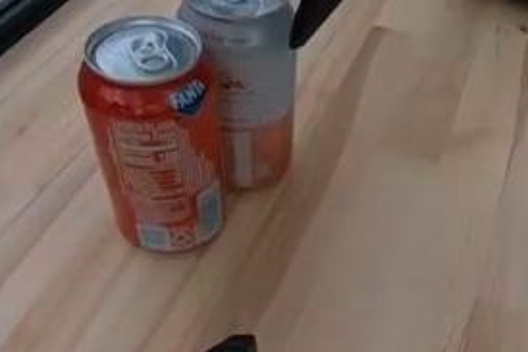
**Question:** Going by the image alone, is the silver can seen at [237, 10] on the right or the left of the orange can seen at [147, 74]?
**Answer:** Right

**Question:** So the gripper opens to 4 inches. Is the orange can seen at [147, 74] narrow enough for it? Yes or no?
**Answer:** Yes

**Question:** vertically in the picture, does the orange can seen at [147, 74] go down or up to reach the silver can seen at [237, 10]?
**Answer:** Up

